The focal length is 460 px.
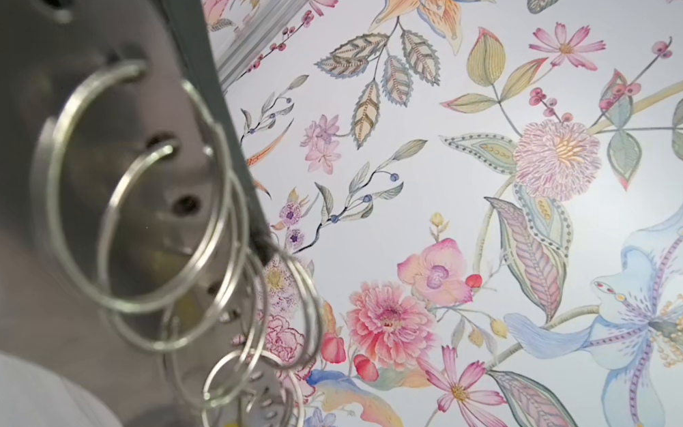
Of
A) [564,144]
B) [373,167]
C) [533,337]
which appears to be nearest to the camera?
[533,337]

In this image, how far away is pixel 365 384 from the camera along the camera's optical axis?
0.663 metres

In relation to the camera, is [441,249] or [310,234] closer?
[441,249]

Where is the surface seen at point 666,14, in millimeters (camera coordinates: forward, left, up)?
(658, -372, 221)

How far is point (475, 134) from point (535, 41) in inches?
5.34

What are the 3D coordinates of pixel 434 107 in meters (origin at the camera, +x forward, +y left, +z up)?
(0.724, -0.125, 0.145)

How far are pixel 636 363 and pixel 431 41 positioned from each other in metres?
0.468

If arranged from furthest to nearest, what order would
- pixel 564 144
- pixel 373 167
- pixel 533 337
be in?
pixel 373 167, pixel 564 144, pixel 533 337

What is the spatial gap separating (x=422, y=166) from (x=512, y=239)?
0.496ft

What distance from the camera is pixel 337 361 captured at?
681mm

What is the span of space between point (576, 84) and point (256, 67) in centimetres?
49.1

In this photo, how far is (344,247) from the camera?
2.353 ft

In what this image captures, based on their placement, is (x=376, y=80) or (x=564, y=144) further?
(x=376, y=80)

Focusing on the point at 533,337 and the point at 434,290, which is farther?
the point at 434,290

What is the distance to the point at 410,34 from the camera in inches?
30.01

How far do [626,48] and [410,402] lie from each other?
19.39 inches

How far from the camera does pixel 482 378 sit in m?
0.623

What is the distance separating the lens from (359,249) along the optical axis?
0.711 meters

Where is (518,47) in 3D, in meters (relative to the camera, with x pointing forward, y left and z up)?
(0.706, -0.229, 0.212)

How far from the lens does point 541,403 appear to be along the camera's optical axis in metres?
0.600

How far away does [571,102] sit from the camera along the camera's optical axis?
0.667 meters

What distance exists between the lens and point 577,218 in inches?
24.98

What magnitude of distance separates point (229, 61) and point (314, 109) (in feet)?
0.650
